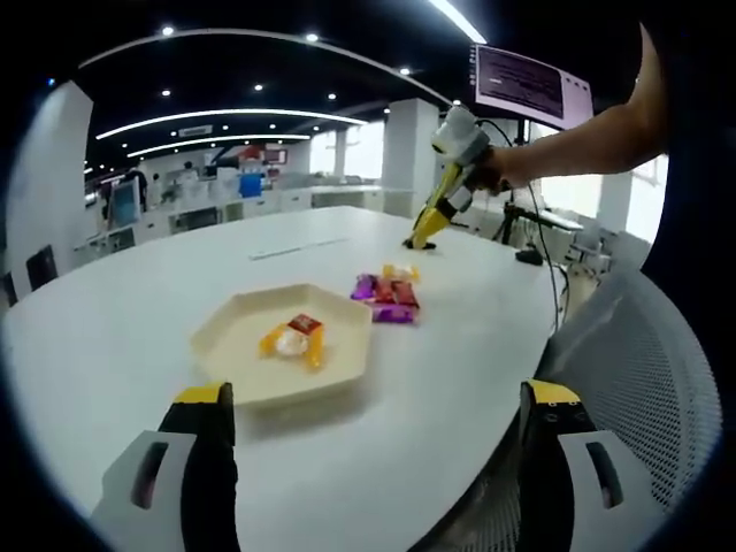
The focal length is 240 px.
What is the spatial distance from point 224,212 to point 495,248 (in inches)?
119.06

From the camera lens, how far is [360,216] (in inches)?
41.99

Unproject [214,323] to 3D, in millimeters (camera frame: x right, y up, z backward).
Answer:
(-197, -53, -246)

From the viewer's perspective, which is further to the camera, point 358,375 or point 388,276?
point 388,276

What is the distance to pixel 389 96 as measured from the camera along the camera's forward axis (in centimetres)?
383.8

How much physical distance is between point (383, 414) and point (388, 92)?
201.68 inches

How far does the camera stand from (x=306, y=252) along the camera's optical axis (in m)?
0.585

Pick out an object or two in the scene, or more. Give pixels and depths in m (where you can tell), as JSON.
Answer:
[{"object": "grey mesh chair", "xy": [650, 368]}, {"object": "orange-wrapped candy", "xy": [288, 338], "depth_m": 0.256}, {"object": "thin strip", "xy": [282, 251], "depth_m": 0.583}, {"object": "cream hexagonal tray", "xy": [228, 337], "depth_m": 0.254}]

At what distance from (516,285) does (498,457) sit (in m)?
0.403

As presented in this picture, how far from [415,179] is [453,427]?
4442mm

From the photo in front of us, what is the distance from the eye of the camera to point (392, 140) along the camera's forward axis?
415.7 cm

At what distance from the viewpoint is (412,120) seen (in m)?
3.729

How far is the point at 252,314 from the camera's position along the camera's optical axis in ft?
0.998

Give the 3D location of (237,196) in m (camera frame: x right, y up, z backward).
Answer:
(-1.441, 0.874, -2.123)

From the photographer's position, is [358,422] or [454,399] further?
[454,399]

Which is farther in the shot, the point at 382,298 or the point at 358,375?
the point at 382,298

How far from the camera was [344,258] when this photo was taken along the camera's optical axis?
1.833 feet

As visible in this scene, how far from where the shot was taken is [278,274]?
453 millimetres
